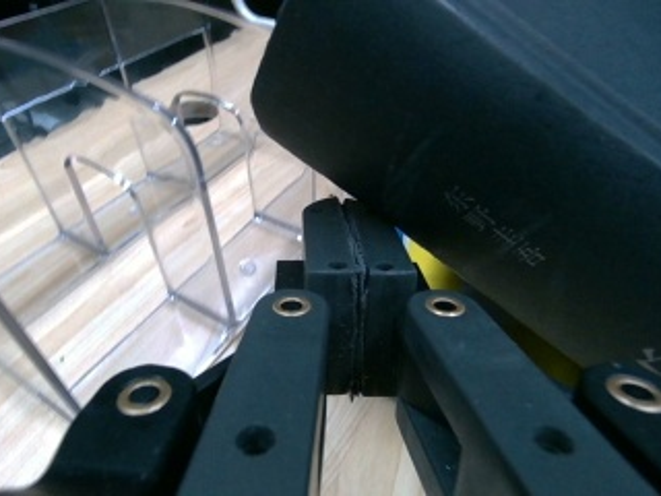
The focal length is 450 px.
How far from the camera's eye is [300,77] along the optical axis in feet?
0.294

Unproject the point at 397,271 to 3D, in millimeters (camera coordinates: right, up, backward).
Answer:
(12, -4, -85)

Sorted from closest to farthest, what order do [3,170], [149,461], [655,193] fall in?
[149,461] → [655,193] → [3,170]

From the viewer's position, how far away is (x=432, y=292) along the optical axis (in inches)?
3.22

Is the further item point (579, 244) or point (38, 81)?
point (38, 81)

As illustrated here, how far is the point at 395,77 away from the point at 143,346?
0.196 metres

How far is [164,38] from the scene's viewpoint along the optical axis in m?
0.279

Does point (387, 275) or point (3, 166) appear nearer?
point (387, 275)

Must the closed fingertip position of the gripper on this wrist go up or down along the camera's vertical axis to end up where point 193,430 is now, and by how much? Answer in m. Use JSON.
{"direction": "down", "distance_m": 0.023}

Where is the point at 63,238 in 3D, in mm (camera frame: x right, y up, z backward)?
(-171, 6, -278)

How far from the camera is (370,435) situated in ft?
0.645

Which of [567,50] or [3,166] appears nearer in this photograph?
[567,50]

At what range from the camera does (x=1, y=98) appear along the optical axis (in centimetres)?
21.9

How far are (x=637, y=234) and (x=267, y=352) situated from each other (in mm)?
65

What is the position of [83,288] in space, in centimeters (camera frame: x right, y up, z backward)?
(-14.2, -2.3, -25.1)

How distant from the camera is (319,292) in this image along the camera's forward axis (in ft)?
0.278

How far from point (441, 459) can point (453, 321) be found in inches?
0.91

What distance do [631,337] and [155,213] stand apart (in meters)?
0.276

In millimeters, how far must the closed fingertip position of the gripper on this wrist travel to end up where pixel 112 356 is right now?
166

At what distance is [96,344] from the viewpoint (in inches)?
8.84

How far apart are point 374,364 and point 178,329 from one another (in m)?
0.169

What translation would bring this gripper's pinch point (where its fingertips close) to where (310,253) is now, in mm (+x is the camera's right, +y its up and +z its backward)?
(-9, 1, 23)

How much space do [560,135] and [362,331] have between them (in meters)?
0.049

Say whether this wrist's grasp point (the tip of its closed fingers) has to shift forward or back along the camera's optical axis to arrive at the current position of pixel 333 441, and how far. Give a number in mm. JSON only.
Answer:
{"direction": "forward", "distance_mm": 82}

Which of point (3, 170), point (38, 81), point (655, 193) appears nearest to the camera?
point (655, 193)

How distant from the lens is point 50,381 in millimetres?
140

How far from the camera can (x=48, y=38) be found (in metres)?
0.225
